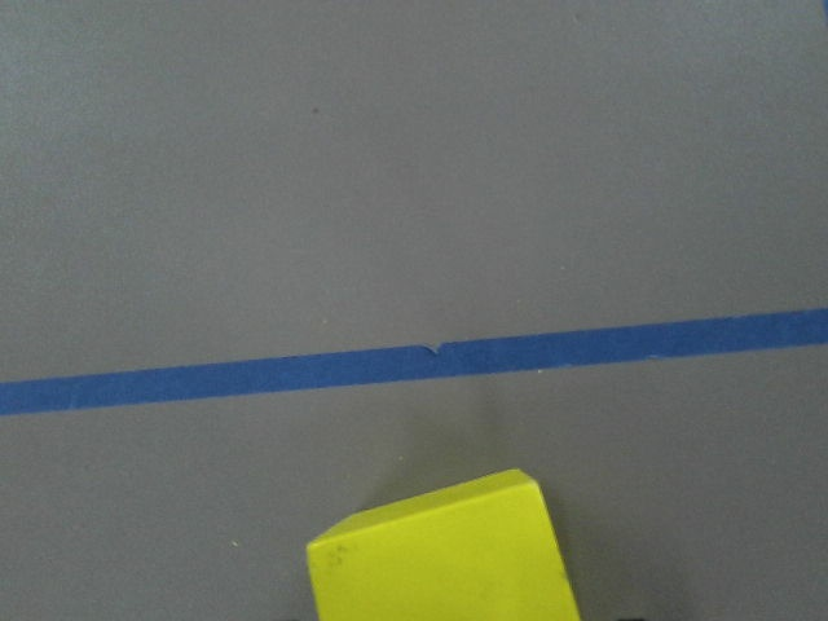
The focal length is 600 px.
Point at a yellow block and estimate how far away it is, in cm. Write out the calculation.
Position in the image: (467, 550)
Endpoints: (308, 545), (556, 545)
Size in pixels = 556 - 308 = 248 px
Physical size ≈ 4.9 cm
Depth = focal length × physical size / size in pixels = 600 × 4.9 / 248 = 11.9 cm
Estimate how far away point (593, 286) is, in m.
0.175
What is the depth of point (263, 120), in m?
0.192
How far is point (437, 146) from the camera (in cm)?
18.6
